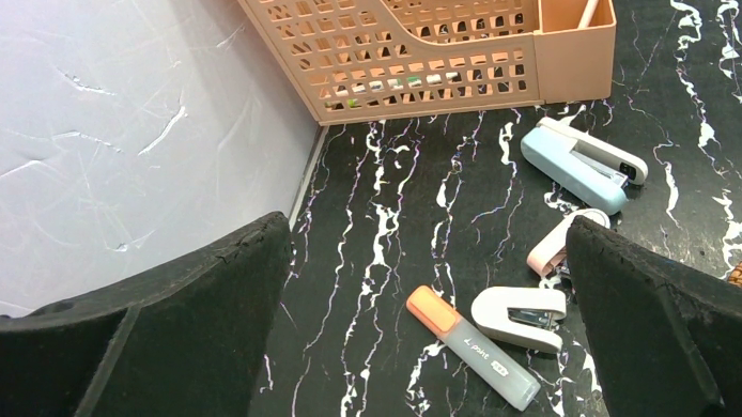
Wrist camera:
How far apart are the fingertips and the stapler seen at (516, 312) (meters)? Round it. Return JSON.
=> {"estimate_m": 0.21}
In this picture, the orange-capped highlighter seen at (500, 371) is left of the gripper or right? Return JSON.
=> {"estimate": "right"}
